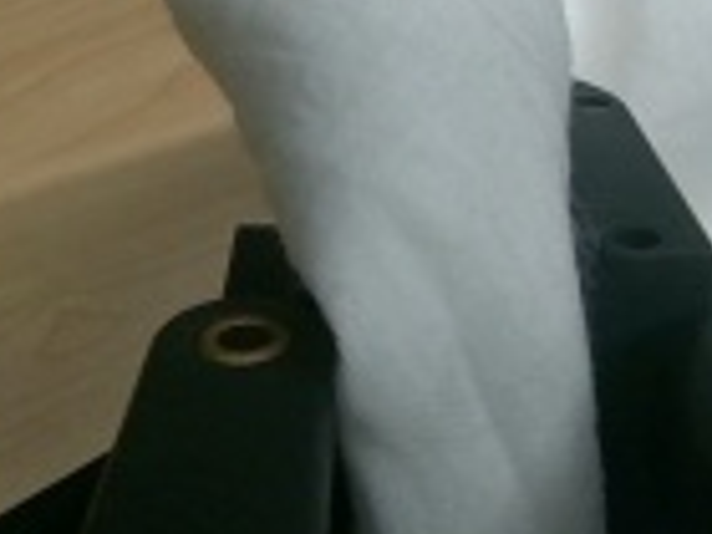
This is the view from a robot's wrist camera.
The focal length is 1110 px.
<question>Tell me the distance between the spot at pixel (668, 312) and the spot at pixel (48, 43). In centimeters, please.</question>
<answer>25.5 centimetres</answer>
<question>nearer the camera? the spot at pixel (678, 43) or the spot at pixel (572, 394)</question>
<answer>The spot at pixel (572, 394)</answer>
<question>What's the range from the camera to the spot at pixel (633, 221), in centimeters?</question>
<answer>8.5 centimetres</answer>
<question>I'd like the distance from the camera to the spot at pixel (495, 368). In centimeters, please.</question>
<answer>7.9 centimetres</answer>
